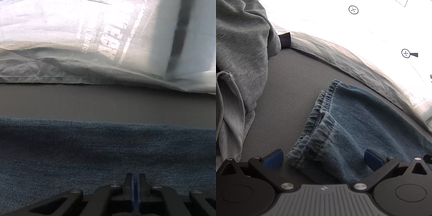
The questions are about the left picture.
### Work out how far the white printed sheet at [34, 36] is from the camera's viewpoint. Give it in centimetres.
Somewhere near 28.3 centimetres.

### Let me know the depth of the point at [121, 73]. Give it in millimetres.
Somewhere near 262 millimetres.

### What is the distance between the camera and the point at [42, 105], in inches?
9.8 inches, roughly.

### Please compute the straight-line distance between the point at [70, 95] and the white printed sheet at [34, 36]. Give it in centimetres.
Straight line: 13.3 centimetres.

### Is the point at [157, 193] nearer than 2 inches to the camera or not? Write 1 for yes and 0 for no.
0

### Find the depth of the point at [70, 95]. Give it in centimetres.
26.2 centimetres, roughly.

